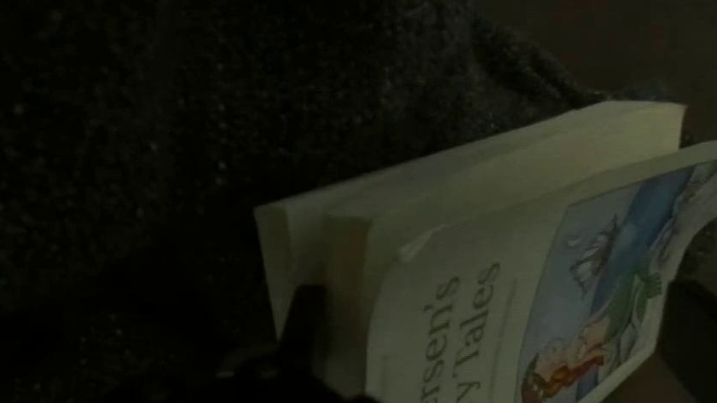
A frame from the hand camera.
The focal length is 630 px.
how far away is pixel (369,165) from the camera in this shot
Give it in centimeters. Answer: I'd say 18.3 cm.
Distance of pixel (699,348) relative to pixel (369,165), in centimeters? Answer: Best guess: 9.7 cm.
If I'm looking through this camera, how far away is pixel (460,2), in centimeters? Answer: Pixel (460,2) sits about 18.1 cm away.
